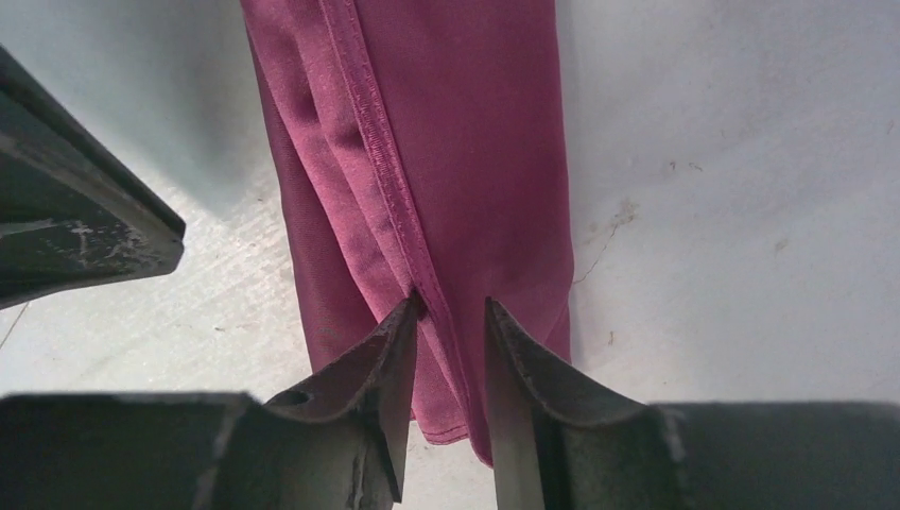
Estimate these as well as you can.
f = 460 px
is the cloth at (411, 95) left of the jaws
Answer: Yep
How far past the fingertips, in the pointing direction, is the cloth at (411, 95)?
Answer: About 3.5cm, forward only.
